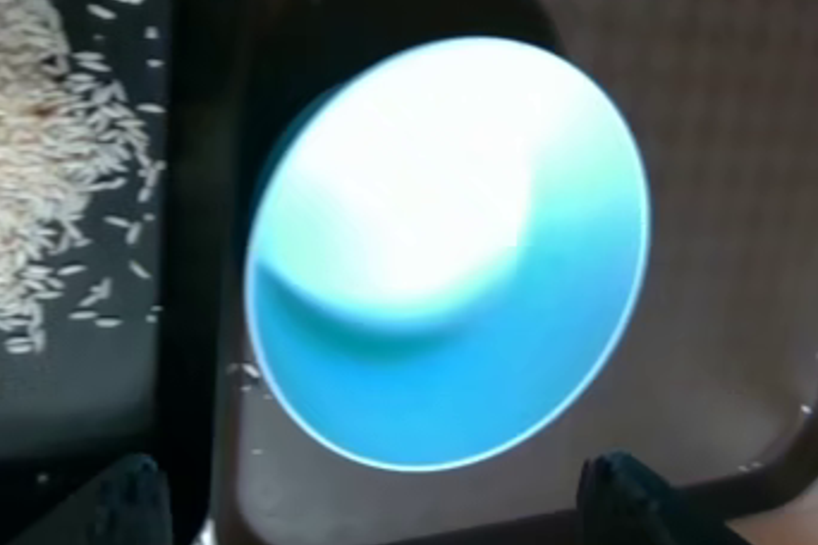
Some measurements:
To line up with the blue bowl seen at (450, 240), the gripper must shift right.
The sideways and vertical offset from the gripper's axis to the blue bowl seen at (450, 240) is 2.7 cm right and 4.5 cm down.
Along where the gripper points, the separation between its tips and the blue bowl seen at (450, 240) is 15.4 cm.
